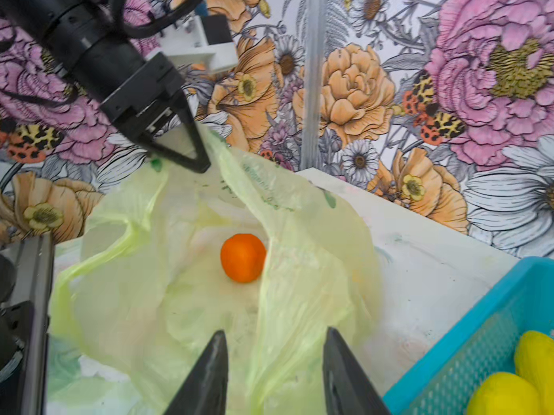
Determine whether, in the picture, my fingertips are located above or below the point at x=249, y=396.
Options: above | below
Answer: above
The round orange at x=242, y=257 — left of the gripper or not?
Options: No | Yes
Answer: Yes
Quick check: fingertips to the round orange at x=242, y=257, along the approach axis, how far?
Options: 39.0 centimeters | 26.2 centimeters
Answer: 26.2 centimeters
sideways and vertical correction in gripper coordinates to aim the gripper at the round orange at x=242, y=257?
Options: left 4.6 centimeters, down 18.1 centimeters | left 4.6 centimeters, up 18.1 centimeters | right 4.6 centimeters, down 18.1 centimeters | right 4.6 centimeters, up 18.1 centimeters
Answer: left 4.6 centimeters, down 18.1 centimeters
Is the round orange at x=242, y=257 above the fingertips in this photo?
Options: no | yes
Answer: yes
